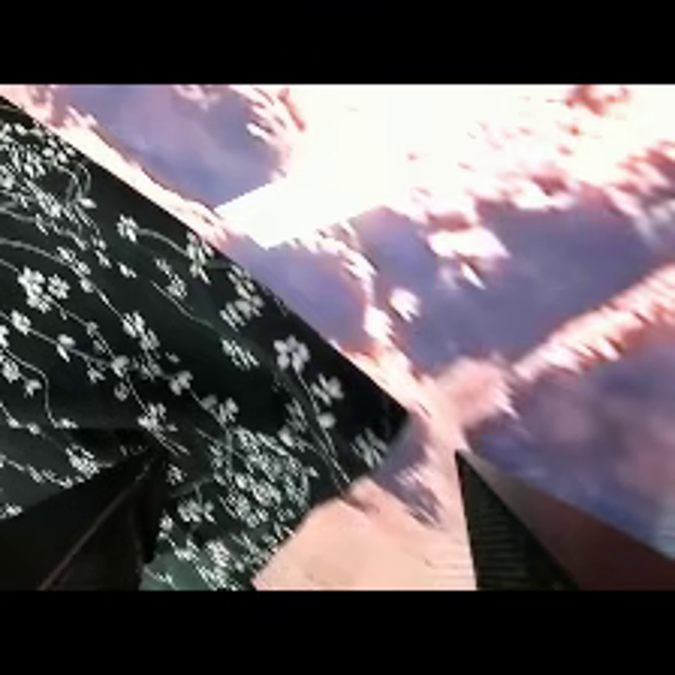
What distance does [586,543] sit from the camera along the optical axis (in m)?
0.120

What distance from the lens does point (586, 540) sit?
121 millimetres

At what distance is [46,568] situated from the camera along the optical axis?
0.107 meters

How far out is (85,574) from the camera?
0.110 metres

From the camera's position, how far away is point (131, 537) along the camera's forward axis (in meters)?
0.127
